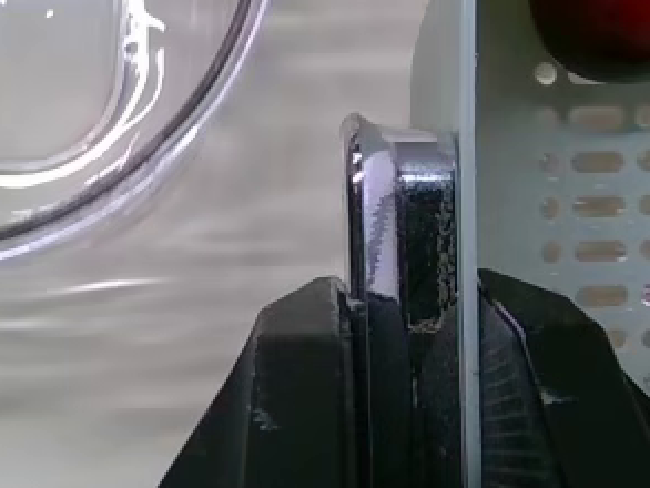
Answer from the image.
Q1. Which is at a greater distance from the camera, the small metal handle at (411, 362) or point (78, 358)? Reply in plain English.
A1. Between the small metal handle at (411, 362) and point (78, 358), the more distant from the lens is point (78, 358).

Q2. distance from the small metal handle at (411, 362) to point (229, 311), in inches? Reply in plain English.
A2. The distance separating the small metal handle at (411, 362) and point (229, 311) is roughly 3.3 inches.

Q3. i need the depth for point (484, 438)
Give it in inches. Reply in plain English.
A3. Point (484, 438) lies at roughly 3.2 inches from the camera.

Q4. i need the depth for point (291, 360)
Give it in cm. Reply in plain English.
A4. The range from the camera to point (291, 360) is 7.6 centimetres.

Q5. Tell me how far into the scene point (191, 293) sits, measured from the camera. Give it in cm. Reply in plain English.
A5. In this image, the depth of point (191, 293) is roughly 16.0 centimetres.

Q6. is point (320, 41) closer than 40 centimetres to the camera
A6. Yes

